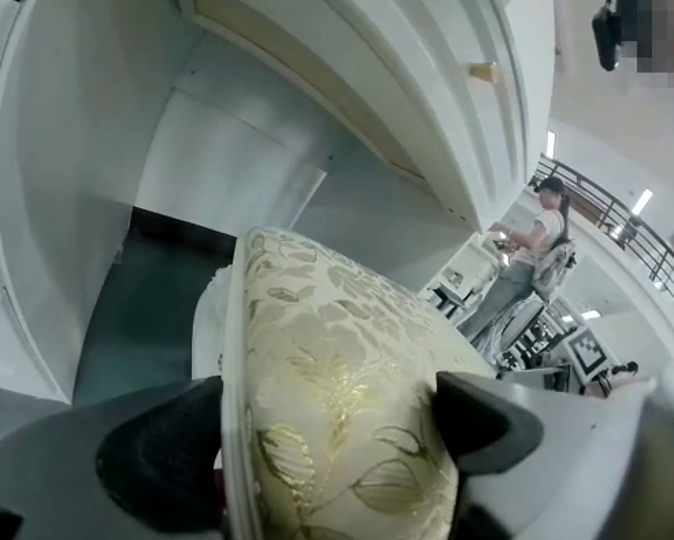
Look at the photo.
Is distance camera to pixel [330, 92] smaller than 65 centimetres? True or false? True.
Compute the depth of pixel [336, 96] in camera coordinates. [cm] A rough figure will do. 31 centimetres.
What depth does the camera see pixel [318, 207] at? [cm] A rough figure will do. 75 centimetres.
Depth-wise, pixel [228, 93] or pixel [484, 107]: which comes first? Pixel [484, 107].
